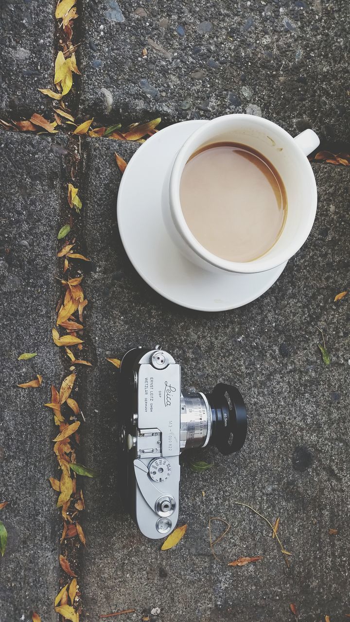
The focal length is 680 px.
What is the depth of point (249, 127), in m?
0.46
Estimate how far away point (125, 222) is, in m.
0.51
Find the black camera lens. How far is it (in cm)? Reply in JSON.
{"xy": [227, 419], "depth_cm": 52.4}
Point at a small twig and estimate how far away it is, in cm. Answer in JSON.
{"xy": [268, 523], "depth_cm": 57.8}
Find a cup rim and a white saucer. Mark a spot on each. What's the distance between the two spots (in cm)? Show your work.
Cup rim: at (183, 225), depth ≈ 45.2 cm
White saucer: at (158, 240), depth ≈ 50.9 cm
Gap in the image plane ≈ 1.9 cm
Depth gap = 50.9 - 45.2 = 5.7 cm
Total distance = sqrt(gap in the image plane^2 + depth gap^2) = sqrt(1.9^2 + 5.7^2) = 6.0 cm
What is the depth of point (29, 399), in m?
0.54
